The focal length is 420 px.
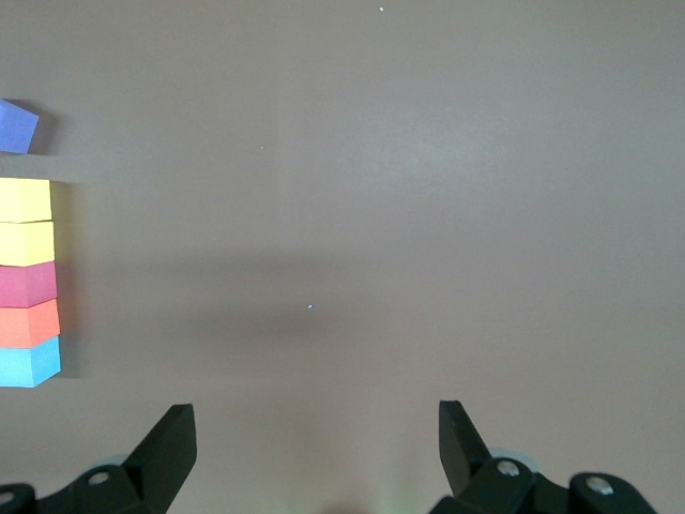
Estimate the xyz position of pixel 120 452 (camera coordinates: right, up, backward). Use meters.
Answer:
(-0.376, -0.324, -0.687)

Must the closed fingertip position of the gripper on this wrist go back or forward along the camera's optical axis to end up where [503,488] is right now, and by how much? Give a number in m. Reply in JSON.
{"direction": "back", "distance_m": 0.066}

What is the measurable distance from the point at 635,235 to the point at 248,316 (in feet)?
1.96

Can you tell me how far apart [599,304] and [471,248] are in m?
0.22

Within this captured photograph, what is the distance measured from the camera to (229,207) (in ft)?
2.03

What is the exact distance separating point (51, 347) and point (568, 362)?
80.9 cm

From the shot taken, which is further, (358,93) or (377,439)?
(377,439)

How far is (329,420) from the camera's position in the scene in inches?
26.35

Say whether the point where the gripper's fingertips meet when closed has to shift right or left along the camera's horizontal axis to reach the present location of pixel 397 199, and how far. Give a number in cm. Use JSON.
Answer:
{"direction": "right", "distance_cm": 8.8}

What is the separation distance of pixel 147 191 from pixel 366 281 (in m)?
0.36

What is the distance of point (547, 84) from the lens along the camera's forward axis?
58.2 cm

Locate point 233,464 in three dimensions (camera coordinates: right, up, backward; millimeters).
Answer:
(-185, -342, -685)

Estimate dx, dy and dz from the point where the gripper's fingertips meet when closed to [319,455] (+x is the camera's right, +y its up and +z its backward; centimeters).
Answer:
(-3.1, -26.5, -51.5)

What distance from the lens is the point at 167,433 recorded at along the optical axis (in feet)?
0.41

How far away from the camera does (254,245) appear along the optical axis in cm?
62.8

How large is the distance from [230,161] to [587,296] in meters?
0.57

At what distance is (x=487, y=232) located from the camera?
2.024ft

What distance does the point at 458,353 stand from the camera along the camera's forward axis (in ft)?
2.12

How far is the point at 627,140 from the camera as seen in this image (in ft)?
1.94

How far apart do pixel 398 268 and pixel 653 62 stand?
45.6 cm

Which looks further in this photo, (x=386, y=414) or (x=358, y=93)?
(x=386, y=414)

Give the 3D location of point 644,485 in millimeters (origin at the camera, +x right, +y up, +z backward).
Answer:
(490, -371, -672)

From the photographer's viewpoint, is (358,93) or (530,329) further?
(530,329)

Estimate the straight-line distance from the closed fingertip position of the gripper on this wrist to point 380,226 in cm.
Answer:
47.2

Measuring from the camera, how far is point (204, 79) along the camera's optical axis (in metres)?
0.59
